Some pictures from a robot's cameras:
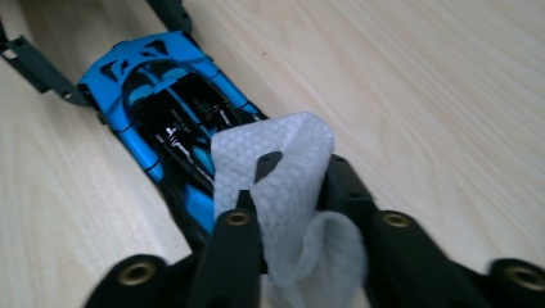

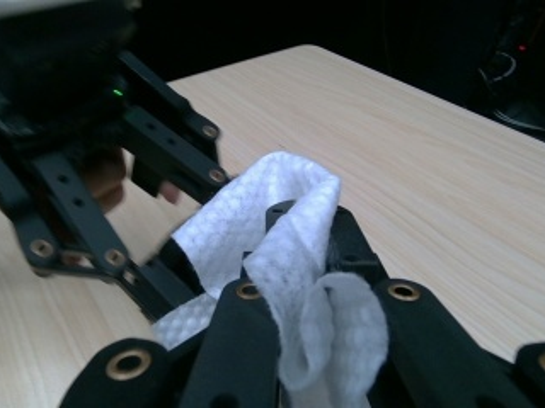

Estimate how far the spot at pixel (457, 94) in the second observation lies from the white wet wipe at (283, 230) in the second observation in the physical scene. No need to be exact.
About 1699 mm.

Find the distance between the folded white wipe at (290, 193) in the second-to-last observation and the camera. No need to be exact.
Maybe 75 mm.

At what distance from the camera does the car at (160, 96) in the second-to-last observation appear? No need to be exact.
139 mm or so.

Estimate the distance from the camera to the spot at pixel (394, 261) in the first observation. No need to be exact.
It's roughly 55 mm from the lens.

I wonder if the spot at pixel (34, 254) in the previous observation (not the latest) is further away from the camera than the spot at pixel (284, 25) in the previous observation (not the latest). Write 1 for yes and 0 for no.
0

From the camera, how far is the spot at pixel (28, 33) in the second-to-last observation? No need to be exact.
It's roughly 187 mm from the lens.

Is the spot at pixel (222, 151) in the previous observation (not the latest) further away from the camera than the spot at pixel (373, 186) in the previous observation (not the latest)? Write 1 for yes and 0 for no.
0

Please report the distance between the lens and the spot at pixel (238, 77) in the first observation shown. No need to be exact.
It's 179 mm away.

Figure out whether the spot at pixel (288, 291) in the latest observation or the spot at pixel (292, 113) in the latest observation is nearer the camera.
It looks like the spot at pixel (288, 291) in the latest observation is nearer.

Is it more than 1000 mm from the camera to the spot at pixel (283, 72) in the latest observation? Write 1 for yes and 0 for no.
0

